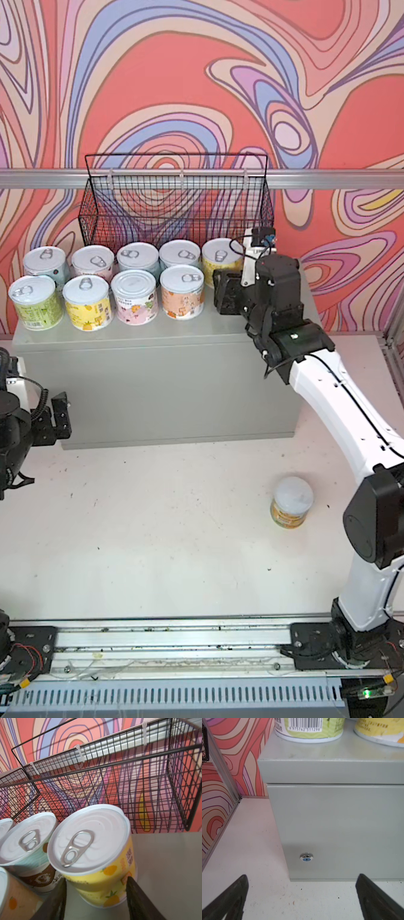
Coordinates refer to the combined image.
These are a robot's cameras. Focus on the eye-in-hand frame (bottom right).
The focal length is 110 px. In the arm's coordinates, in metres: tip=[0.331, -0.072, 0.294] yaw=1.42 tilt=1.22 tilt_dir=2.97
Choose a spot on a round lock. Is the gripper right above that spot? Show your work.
Round lock: at (306, 857)
Where the gripper would land: (297, 916)
Gap right in the image ~ 0.014 m
Gap up in the image ~ 0.066 m
Image right, in the arm's axes = (cos(yaw), sin(yaw)) = (cos(1.42), sin(1.42)) = (0.150, 0.989)
Image up, in the arm's axes = (-sin(yaw), cos(yaw)) = (-0.989, 0.150)
Move = gap right * image right + gap up * image up = 0.014 * (0.150, 0.989) + 0.066 * (-0.989, 0.150) = (-0.063, 0.024) m
Target = tip + move = (0.331, -0.072) + (-0.063, 0.024) = (0.268, -0.048) m
Distance to move = sqrt((-0.063)**2 + 0.024**2) = 0.067 m
Lined up (within 0.02 m)? 0.067 >= 0.02, so no
